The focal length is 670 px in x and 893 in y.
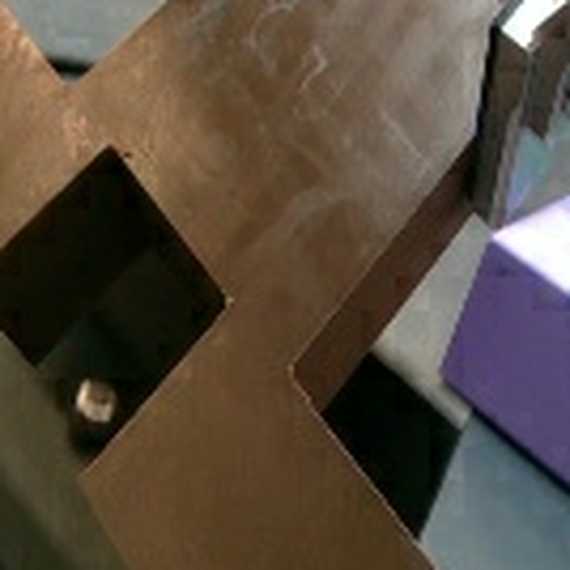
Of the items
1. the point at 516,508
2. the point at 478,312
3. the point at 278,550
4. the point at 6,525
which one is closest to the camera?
the point at 278,550

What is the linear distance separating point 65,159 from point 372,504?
0.068 metres

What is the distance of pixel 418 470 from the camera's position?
0.150 m

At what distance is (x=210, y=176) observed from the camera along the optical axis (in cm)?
11.4

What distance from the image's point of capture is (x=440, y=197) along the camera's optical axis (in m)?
0.115

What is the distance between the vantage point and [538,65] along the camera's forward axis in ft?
0.320

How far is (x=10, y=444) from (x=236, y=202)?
75 mm

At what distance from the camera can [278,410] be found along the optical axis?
10.0cm

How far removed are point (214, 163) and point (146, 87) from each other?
0.019 meters

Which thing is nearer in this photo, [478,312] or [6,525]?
[6,525]

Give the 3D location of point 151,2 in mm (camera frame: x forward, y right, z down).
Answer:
(425, -86, -137)

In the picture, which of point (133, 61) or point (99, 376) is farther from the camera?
point (99, 376)

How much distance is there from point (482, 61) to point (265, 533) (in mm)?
73

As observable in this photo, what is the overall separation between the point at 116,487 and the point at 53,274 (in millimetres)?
40

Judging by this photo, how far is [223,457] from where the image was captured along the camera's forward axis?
0.321 feet

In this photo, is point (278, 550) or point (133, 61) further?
point (133, 61)

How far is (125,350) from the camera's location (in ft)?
0.633

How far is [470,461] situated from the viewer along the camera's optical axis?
24.3 centimetres

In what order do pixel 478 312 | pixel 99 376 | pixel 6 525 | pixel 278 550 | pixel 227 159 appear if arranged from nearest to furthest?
pixel 278 550 < pixel 227 159 < pixel 6 525 < pixel 99 376 < pixel 478 312

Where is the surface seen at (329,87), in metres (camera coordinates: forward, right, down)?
(0.119, 0.008, -0.027)

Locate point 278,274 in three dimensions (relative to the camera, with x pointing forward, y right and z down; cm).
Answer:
(10.7, -0.1, -0.1)

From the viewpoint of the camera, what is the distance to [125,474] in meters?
0.099
